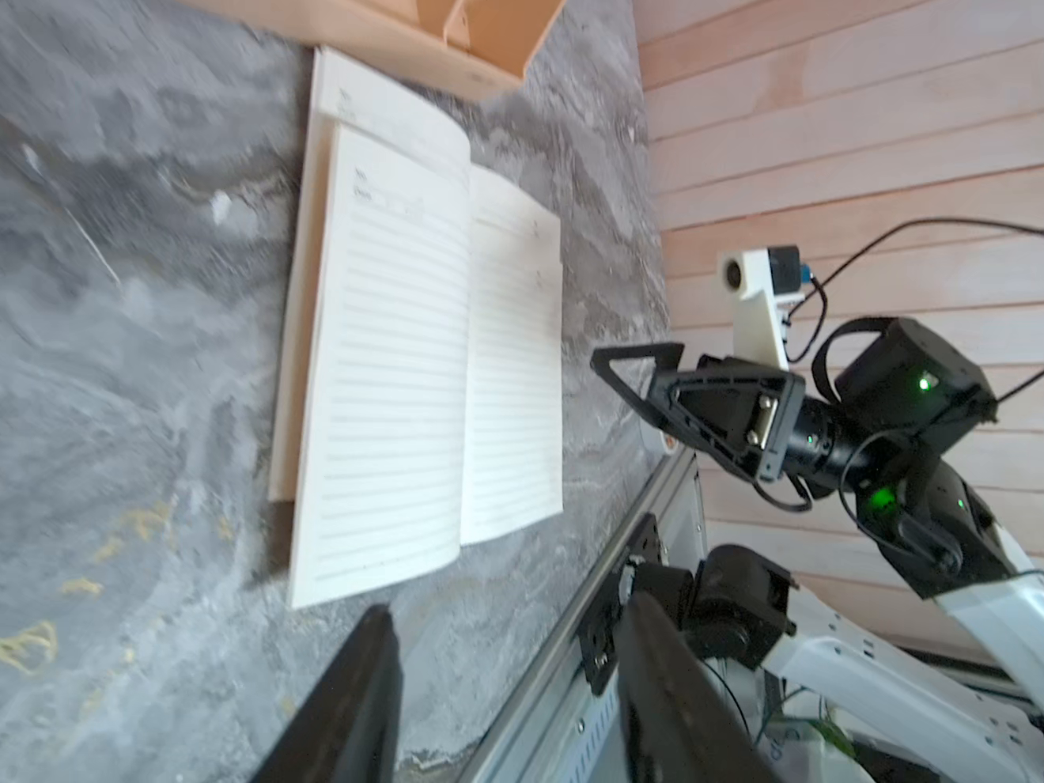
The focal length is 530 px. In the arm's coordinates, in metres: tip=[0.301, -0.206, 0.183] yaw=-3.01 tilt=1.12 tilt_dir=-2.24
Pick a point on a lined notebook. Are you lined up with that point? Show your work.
Lined notebook: at (416, 438)
Going straight down, the gripper lands at: (119, 532)
Offset right in the image ≈ 0.127 m
Offset up in the image ≈ 0.031 m
Image right, in the arm's axes = (cos(yaw), sin(yaw)) = (cos(-3.01), sin(-3.01)) = (-0.991, -0.131)
Image up, in the arm's axes = (-sin(yaw), cos(yaw)) = (0.131, -0.991)
Move = offset right * image right + offset up * image up = 0.127 * (-0.991, -0.131) + 0.031 * (0.131, -0.991) = (-0.122, -0.047) m
Target = tip + move = (0.301, -0.206) + (-0.122, -0.047) = (0.179, -0.253) m
Length of the move = sqrt((-0.122)^2 + (-0.047)^2) = 0.131 m
Lined up (within 0.02 m)? 0.131 >= 0.02, so no
